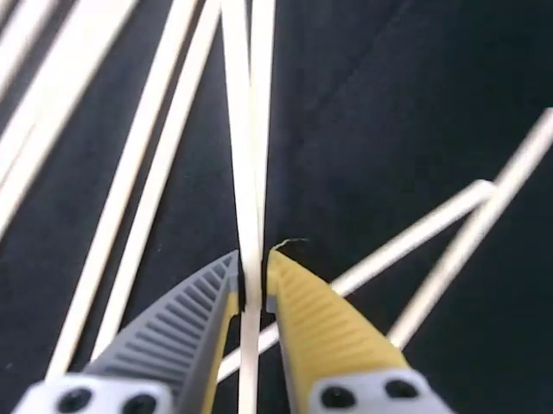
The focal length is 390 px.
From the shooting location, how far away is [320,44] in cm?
11.5

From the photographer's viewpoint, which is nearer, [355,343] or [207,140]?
[355,343]

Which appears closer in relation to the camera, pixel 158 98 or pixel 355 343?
pixel 355 343

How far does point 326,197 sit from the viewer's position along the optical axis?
12.9 cm

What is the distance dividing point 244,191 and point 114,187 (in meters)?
0.040

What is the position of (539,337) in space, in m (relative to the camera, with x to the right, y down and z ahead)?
(0.106, 0.053, 0.153)

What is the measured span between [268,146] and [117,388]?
0.254ft

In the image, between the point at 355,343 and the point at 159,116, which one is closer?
the point at 355,343

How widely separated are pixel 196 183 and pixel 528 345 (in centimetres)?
14.2

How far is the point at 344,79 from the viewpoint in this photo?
0.389 ft

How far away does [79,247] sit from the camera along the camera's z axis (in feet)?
0.424

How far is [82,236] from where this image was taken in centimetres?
12.8

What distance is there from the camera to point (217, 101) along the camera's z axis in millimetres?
118

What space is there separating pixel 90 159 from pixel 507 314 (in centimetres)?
15.7

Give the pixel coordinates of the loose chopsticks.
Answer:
[242, 103]

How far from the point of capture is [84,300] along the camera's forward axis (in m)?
0.133

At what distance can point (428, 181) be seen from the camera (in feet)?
0.427

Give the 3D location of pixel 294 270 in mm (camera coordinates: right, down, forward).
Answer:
(8, 21, 121)
